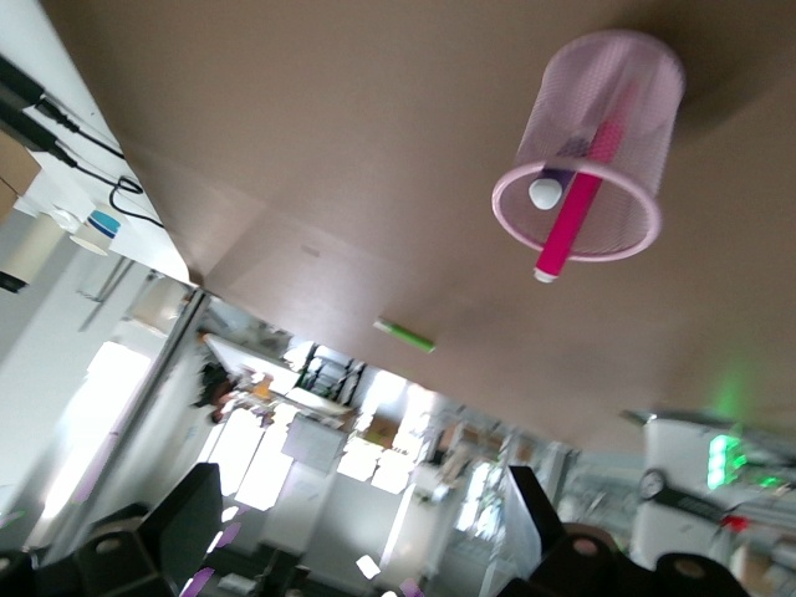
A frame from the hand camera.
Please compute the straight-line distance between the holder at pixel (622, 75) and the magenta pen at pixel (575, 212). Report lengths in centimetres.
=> 7.6 cm.
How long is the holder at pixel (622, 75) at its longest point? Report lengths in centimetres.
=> 12.5 cm.
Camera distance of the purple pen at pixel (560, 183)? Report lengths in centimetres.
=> 23.9 cm.
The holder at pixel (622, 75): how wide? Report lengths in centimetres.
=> 7.6 cm.
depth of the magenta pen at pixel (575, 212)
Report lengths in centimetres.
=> 27.0 cm.
